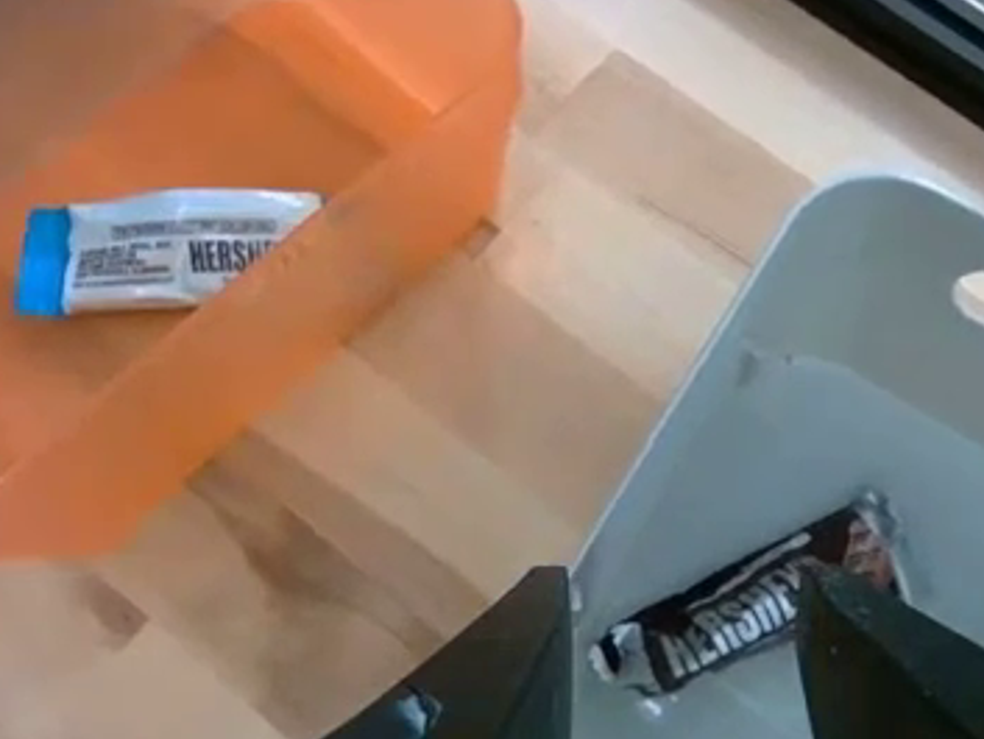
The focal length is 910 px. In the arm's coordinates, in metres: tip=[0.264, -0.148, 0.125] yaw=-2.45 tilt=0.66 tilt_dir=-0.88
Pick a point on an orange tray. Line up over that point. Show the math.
Orange tray: at (433, 76)
Where the gripper would land: (665, 677)
Error right in the image ≈ -0.067 m
Error up in the image ≈ 0.175 m
Image right, in the arm's axes = (cos(yaw), sin(yaw)) = (cos(-2.45), sin(-2.45)) = (-0.770, -0.638)
Image up, in the arm's axes = (-sin(yaw), cos(yaw)) = (0.638, -0.770)
Move = error right × image right + error up × image up = -0.067 × (-0.770, -0.638) + 0.175 × (0.638, -0.770) = (0.163, -0.092) m
Target = tip + move = (0.264, -0.148) + (0.163, -0.092) = (0.427, -0.240) m
Length of the move = √(0.163² + (-0.092)²) = 0.187 m
Lined up to begin with (within 0.02 m)? 0.187 ≥ 0.02, so no
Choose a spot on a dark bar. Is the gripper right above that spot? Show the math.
Dark bar: at (745, 612)
Where the gripper would land: (665, 677)
Error right in the image ≈ 0.021 m
Error up in the image ≈ 0.016 m
Image right, in the arm's axes = (cos(yaw), sin(yaw)) = (cos(-2.45), sin(-2.45)) = (-0.770, -0.638)
Image up, in the arm's axes = (-sin(yaw), cos(yaw)) = (0.638, -0.770)
Move = error right × image right + error up × image up = 0.021 × (-0.770, -0.638) + 0.016 × (0.638, -0.770) = (-0.006, -0.026) m
Target = tip + move = (0.264, -0.148) + (-0.006, -0.026) = (0.258, -0.174) m
Length of the move = √((-0.006)² + (-0.026)²) = 0.027 m
Lined up (within 0.02 m)? 0.027 ≥ 0.02, so no
